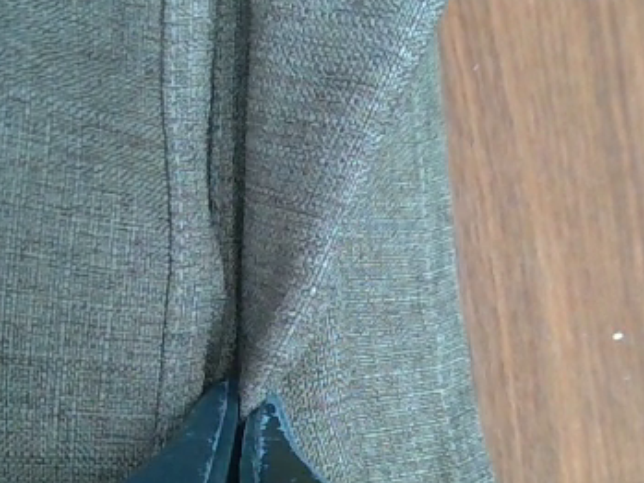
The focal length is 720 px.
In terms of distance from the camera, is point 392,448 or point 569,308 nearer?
point 392,448

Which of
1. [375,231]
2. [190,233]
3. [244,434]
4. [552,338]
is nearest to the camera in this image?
[244,434]

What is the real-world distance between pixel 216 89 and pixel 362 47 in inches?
1.31

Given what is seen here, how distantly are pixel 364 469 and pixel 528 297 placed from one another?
75 mm

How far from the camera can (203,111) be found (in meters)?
0.152

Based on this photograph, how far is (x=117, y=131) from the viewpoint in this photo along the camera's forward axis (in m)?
0.140

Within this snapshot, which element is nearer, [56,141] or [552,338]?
[56,141]

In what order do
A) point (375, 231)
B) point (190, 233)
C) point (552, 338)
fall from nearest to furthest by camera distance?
point (190, 233) → point (375, 231) → point (552, 338)

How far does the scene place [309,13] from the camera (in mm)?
147

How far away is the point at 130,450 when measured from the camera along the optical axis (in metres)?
0.130

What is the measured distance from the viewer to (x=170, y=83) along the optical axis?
5.84 inches

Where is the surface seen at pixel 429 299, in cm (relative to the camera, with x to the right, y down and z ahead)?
(2.6, 1.4, 17.7)

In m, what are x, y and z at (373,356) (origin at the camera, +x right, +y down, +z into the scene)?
(0.012, 0.027, 0.165)

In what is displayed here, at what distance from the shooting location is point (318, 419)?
156mm

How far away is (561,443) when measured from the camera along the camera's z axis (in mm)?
202

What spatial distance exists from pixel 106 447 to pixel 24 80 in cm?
6.9

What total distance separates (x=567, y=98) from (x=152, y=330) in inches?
5.89

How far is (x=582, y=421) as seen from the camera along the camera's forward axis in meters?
0.207

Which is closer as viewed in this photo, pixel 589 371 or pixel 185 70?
pixel 185 70

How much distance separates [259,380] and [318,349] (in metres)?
0.019

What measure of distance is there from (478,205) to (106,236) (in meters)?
0.105

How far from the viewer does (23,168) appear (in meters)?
0.128

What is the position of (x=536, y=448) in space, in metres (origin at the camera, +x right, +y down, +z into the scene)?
(0.059, 0.057, 0.197)
